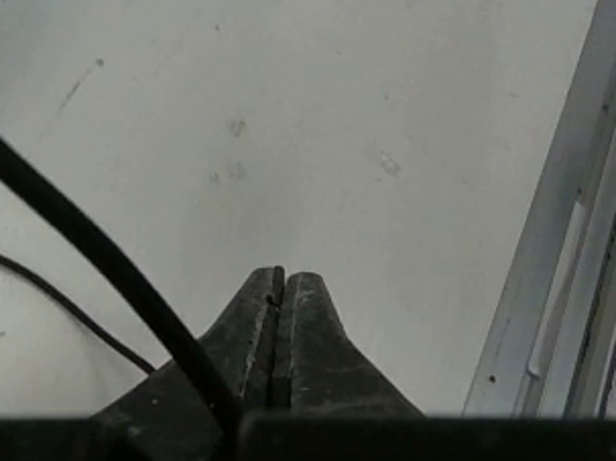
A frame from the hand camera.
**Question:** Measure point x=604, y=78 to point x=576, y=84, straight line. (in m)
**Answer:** Approximately 0.020 meters.

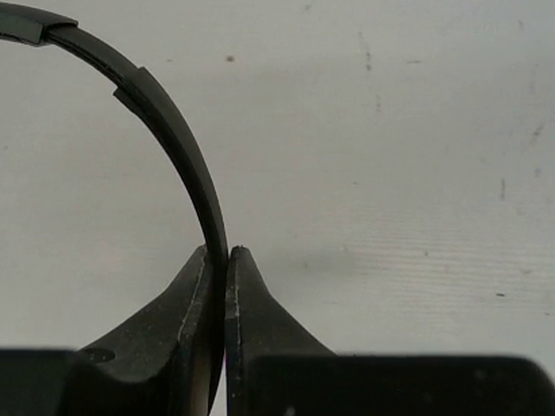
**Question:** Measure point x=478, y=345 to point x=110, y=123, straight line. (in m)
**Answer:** Approximately 0.334 meters.

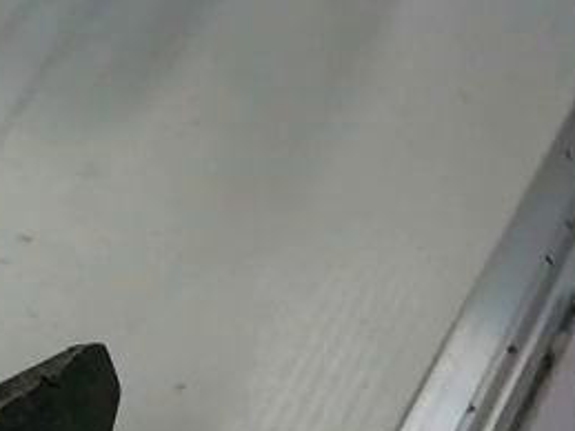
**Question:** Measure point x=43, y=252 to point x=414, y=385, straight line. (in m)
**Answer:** Approximately 0.132 meters.

